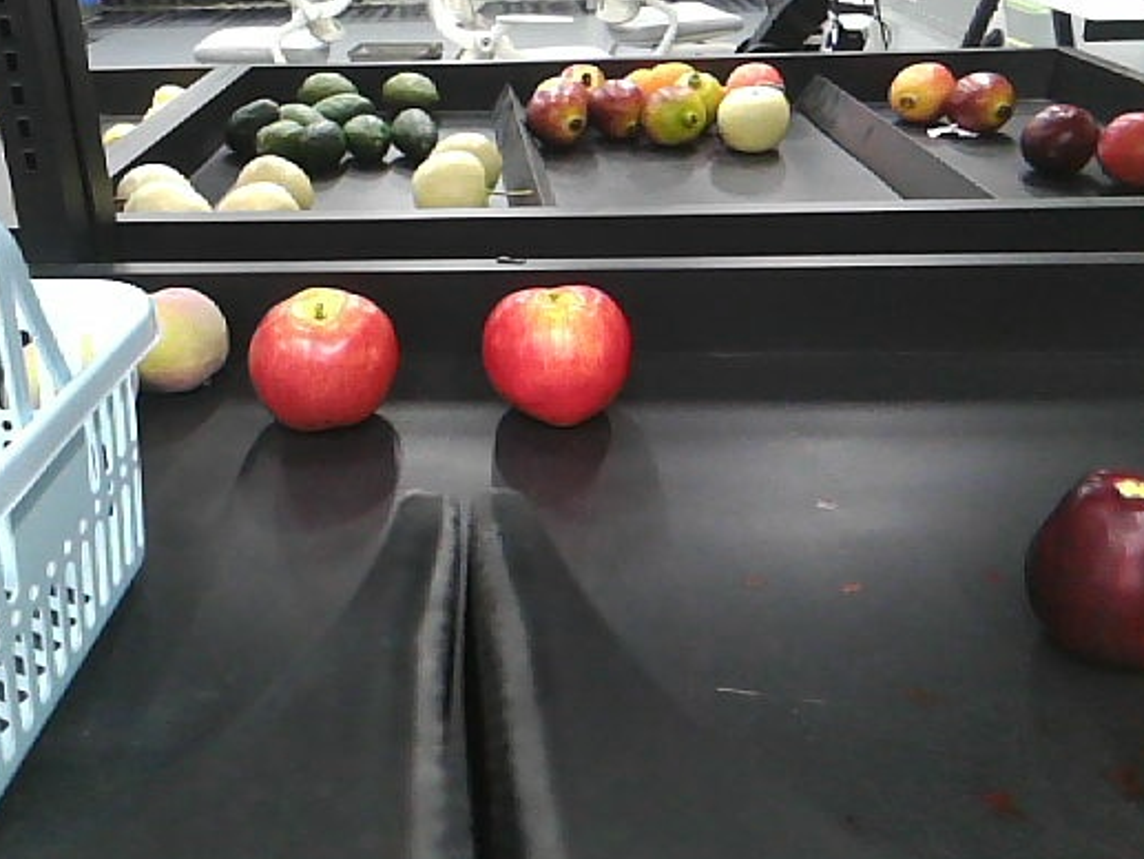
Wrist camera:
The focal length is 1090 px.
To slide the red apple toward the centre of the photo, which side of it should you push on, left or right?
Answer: left
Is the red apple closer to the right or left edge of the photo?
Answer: left
